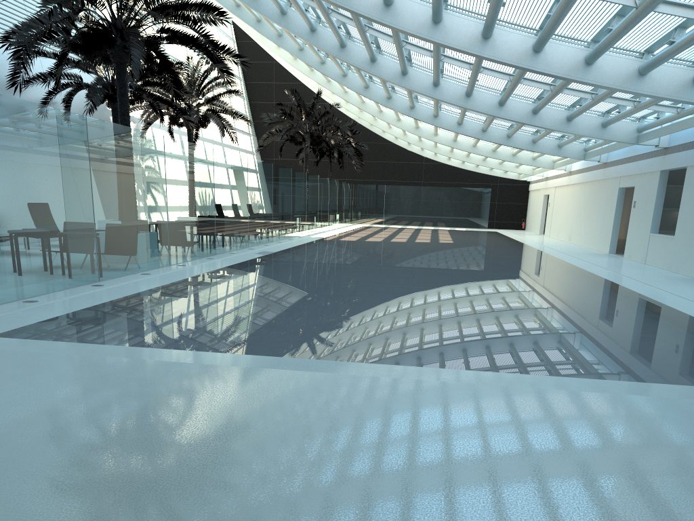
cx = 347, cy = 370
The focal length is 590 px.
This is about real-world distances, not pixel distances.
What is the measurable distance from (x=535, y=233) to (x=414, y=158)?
10.4m

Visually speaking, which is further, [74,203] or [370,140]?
[370,140]

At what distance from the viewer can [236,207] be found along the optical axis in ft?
55.5

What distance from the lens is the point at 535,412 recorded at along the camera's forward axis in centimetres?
443

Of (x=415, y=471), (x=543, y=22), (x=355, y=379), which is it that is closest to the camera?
(x=415, y=471)

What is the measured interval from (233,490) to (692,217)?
49.8 feet

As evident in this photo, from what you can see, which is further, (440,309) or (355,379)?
(440,309)

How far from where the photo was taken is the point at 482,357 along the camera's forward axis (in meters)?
6.18

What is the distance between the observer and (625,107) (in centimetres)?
1485

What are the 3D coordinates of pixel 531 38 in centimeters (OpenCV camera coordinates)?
(334, -603, 1073)

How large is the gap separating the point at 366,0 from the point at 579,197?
1808 cm

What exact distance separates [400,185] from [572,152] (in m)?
20.2

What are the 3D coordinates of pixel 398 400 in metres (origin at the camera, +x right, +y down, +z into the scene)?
(0.40, 0.23, 4.59)

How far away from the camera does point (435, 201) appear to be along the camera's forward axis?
131 feet

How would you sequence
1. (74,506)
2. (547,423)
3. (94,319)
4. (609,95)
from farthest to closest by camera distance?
1. (609,95)
2. (94,319)
3. (547,423)
4. (74,506)

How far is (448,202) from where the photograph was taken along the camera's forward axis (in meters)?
39.8

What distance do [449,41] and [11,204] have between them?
8054mm

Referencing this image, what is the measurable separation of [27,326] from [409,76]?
540 inches

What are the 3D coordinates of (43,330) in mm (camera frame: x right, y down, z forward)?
(-3430, -449, 6668)

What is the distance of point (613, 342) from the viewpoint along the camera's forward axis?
7.07m

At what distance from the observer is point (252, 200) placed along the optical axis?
18.3 meters

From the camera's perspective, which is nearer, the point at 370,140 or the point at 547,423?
the point at 547,423

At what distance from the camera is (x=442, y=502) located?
9.97ft
